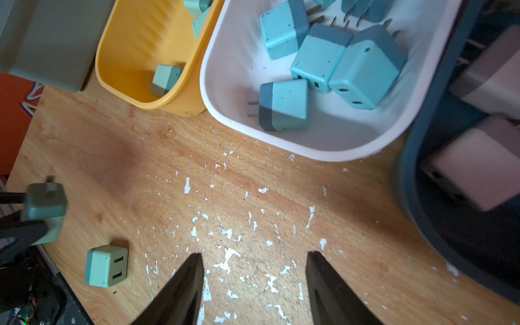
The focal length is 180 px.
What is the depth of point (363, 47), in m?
0.135
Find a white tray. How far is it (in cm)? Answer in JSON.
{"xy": [228, 67], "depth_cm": 19.3}
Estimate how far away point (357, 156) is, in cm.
10.9
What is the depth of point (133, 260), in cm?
24.9
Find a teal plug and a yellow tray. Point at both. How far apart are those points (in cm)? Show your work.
Teal plug: pixel (107, 259), depth ≈ 23.1 cm
Yellow tray: pixel (147, 37), depth ≈ 27.2 cm
Gap across the image ≈ 28.8 cm
Depth gap = 27.2 − 23.1 = 4.1 cm
Straight-line distance = √(gap across the image² + depth gap²) = √(28.8² + 4.1²) = 29.1 cm
